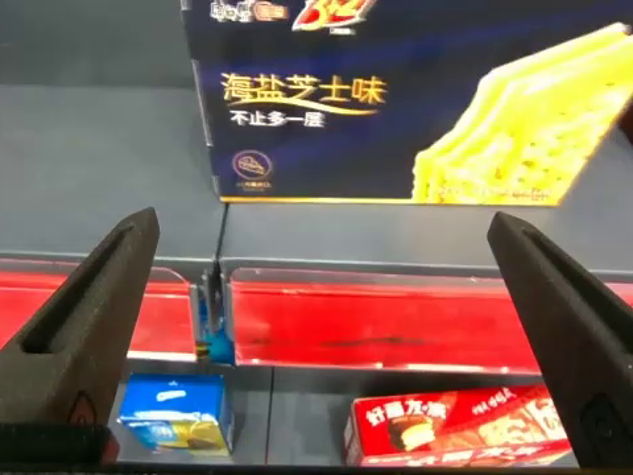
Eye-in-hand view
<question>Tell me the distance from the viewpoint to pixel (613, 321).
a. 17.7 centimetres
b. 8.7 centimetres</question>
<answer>b</answer>
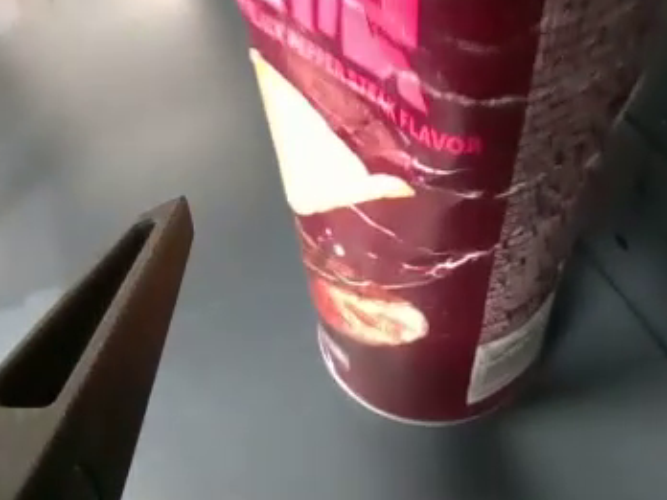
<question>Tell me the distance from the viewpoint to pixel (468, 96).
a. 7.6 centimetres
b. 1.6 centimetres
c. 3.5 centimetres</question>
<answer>a</answer>
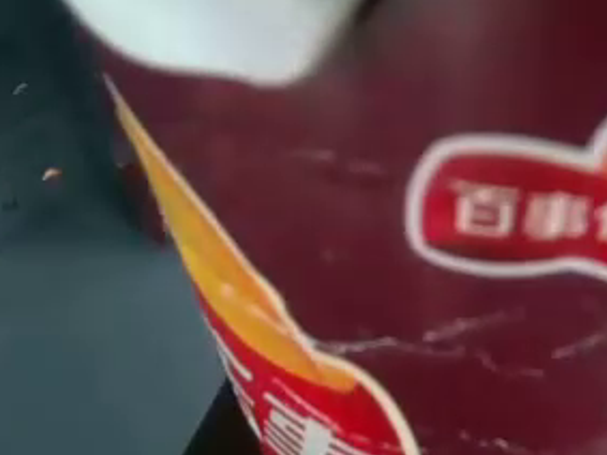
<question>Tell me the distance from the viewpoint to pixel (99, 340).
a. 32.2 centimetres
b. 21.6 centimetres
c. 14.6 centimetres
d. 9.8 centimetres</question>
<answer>a</answer>
